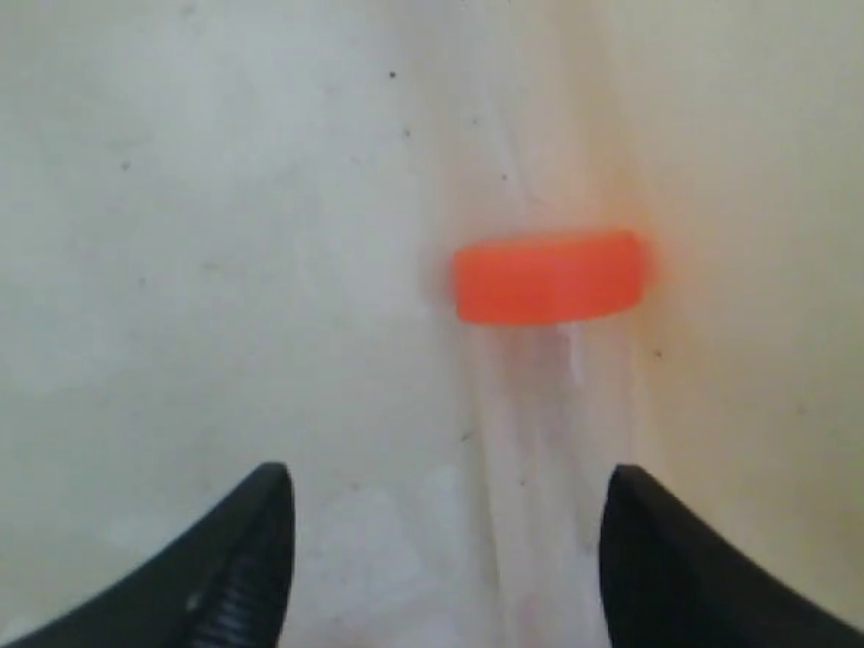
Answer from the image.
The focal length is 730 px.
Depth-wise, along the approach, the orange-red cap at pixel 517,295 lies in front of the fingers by 2.6 cm.
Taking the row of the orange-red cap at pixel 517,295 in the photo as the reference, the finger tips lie below it.
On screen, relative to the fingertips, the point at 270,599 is lower.
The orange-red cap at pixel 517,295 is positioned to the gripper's right.
